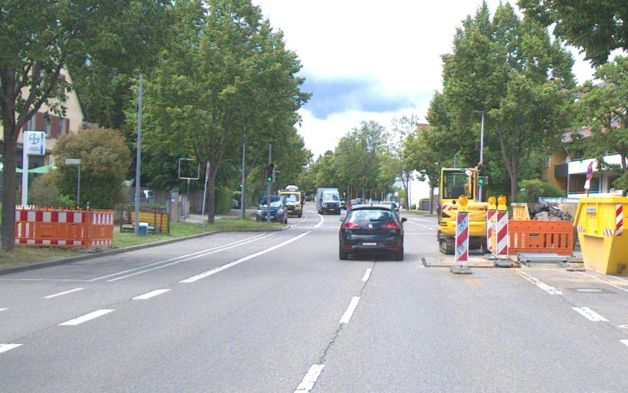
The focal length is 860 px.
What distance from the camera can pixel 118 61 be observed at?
21414 mm

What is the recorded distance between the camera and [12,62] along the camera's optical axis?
19432 mm

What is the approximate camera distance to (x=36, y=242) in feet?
78.1

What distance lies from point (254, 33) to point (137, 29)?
78.1ft

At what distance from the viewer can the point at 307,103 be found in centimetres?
4217

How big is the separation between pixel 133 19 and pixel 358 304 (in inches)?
353

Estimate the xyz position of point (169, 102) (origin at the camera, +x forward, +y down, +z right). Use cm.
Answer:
(4092, -414, -663)

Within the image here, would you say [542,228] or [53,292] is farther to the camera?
[542,228]

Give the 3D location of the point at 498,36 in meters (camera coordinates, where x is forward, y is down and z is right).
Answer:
(50.34, -9.01, 10.87)

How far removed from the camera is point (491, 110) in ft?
159

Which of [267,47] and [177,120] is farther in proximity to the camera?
[267,47]

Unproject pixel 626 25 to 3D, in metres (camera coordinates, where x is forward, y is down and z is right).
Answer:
(21.73, -4.22, 8.06)

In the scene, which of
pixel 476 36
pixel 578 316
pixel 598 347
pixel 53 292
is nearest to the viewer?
pixel 598 347

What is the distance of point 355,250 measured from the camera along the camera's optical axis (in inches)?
877

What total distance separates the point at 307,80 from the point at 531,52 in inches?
518

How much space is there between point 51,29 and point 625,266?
522 inches

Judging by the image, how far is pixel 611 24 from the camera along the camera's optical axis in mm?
23326

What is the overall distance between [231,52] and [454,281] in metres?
29.1

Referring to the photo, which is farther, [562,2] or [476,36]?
[476,36]

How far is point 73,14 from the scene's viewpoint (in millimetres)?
18986

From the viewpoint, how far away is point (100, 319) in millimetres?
11588

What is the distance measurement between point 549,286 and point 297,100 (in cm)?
2751

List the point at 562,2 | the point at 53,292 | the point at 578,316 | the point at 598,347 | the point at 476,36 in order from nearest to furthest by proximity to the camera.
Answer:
the point at 598,347, the point at 578,316, the point at 53,292, the point at 562,2, the point at 476,36
